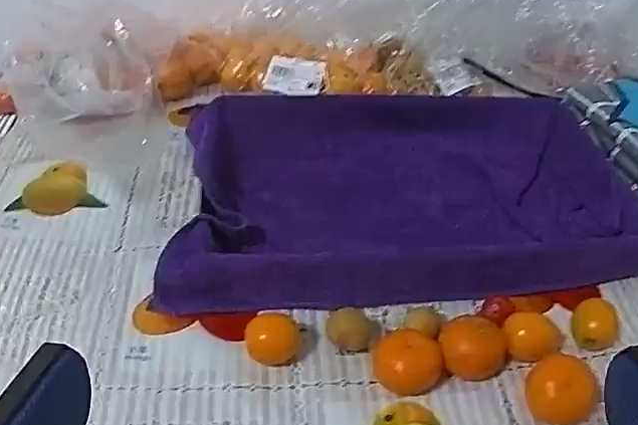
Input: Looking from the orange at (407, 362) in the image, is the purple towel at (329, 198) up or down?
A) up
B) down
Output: A) up
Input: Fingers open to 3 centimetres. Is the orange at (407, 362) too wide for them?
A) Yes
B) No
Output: A) Yes
